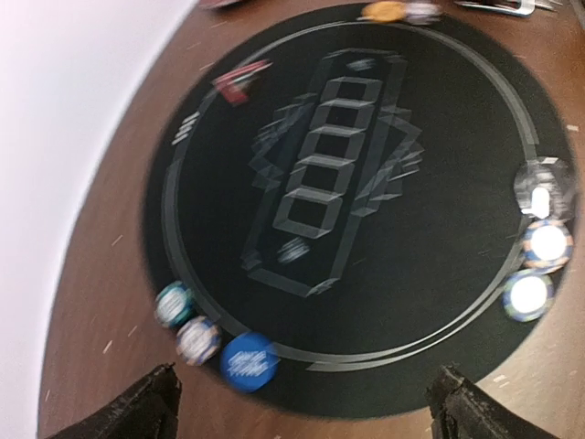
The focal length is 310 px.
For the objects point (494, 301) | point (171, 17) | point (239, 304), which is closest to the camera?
point (494, 301)

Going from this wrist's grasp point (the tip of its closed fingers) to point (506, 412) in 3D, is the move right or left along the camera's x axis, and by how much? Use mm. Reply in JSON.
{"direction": "right", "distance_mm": 52}

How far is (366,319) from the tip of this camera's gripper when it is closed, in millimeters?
150

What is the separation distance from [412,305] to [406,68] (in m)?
0.245

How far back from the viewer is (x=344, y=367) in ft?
0.744

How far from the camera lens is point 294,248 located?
0.270 metres

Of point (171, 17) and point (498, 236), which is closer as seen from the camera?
point (498, 236)

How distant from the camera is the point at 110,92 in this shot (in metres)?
0.433

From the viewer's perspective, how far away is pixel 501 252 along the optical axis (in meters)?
0.211

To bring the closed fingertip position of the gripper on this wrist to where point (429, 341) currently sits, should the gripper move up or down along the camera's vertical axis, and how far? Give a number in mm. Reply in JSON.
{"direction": "down", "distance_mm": 33}

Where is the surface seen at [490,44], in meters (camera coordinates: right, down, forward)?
(0.219, -0.213, 0.266)

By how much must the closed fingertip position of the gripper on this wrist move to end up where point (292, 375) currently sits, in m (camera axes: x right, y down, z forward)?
(-0.008, 0.069, 0.144)

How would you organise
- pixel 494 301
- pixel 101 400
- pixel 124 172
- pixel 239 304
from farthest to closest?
pixel 124 172 → pixel 101 400 → pixel 239 304 → pixel 494 301

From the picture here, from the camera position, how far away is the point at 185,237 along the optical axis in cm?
31.4

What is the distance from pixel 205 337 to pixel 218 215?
0.400 ft

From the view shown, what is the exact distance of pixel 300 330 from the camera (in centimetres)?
24.7

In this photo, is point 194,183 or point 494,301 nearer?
point 494,301

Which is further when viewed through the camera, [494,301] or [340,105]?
[340,105]

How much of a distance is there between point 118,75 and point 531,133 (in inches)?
24.06

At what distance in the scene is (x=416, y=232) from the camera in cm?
24.0

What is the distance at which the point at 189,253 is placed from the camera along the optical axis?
0.306 metres

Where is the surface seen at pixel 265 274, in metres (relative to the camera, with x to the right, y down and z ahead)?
(-0.031, 0.041, 0.272)

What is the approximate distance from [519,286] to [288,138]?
25.6 cm

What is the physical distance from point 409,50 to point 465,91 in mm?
85

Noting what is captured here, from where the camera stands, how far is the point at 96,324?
330 mm

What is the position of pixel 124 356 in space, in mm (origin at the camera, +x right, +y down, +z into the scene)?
(-207, 149, 301)
